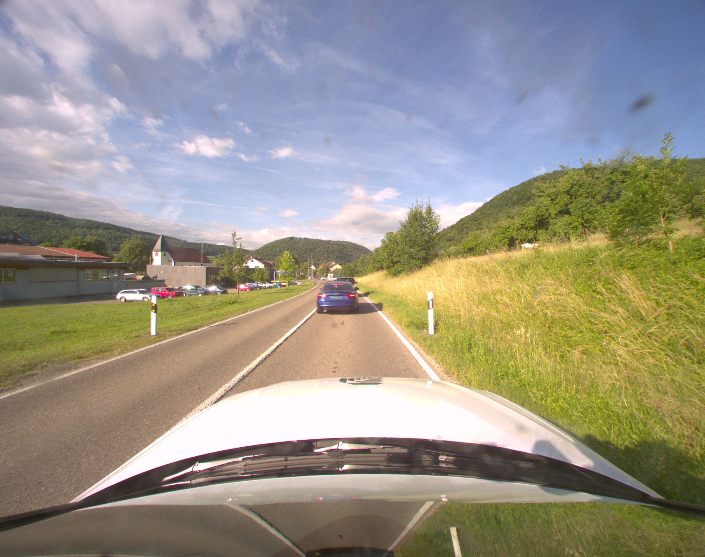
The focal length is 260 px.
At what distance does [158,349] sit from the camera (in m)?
5.79

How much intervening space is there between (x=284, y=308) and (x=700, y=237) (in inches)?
550

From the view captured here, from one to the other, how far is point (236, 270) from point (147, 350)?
2580cm

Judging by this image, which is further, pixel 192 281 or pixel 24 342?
pixel 192 281

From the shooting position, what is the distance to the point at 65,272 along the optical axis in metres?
35.7

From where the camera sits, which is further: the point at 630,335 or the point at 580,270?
the point at 580,270

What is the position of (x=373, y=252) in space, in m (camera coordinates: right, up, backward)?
(4.49, 6.62, -71.96)

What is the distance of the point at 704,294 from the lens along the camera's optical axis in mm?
4445

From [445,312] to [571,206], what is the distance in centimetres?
2140

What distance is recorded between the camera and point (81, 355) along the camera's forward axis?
5.39 metres

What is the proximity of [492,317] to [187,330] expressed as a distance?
879cm

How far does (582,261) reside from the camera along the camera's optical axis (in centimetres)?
823

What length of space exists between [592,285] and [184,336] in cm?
1063

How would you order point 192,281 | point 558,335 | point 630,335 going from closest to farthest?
point 630,335 < point 558,335 < point 192,281

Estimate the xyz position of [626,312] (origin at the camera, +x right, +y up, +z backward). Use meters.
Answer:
(4.40, -0.57, -4.31)

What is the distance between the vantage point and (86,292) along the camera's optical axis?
126 feet

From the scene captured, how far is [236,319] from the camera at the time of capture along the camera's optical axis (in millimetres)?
9969

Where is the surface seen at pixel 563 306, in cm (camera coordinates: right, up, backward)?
(412, -59, -528)

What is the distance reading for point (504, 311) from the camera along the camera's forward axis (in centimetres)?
640

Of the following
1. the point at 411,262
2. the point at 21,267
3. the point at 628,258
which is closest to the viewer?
the point at 628,258

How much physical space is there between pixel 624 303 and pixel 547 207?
22698 millimetres

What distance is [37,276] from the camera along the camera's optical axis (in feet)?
108

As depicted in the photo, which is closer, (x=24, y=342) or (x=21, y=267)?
(x=24, y=342)
